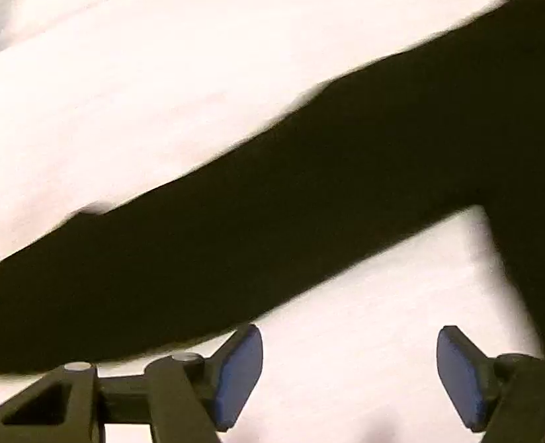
[request] Under 20 centimetres from the camera, the point at (543,51)? Write 1 for yes and 0 for no.
[reply] 0
[request] Need the closer of the point at (20,336) and the point at (538,335) to the camera.
[reply] the point at (538,335)
[request] Let me check the distance from the point at (415,2) to the point at (538,335).
[reply] around 32.6 centimetres
